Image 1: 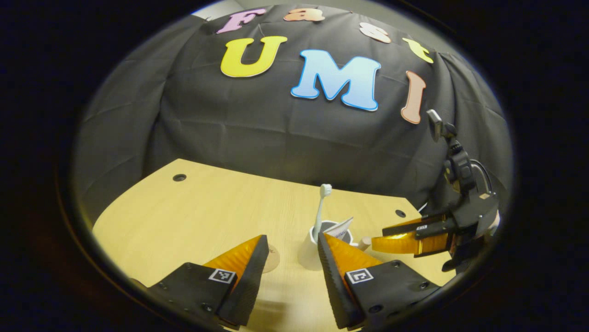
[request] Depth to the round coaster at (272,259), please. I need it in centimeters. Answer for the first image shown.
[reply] 26.7 cm.
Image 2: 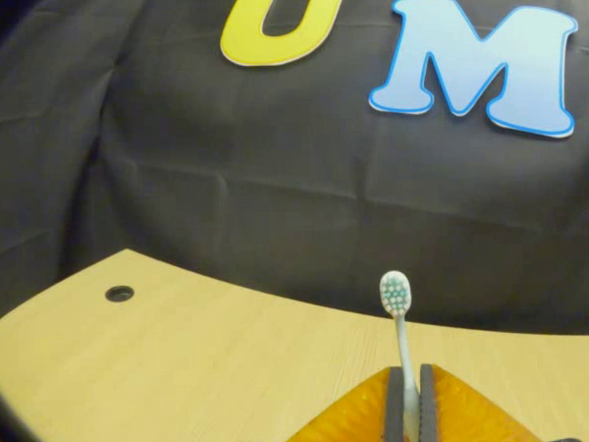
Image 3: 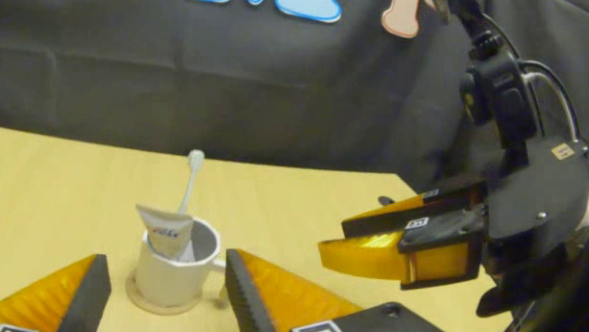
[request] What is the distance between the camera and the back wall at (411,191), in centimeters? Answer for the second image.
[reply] 58.2 cm.
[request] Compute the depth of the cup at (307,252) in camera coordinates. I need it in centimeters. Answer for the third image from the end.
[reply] 24.4 cm.
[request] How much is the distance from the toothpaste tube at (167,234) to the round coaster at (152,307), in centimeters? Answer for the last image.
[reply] 15.9 cm.
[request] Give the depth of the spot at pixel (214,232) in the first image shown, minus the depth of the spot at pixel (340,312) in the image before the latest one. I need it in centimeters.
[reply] -24.2 cm.
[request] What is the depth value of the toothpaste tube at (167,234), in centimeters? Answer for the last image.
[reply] 25.4 cm.
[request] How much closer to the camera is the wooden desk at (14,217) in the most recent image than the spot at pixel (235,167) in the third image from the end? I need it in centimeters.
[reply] 43.5 cm.
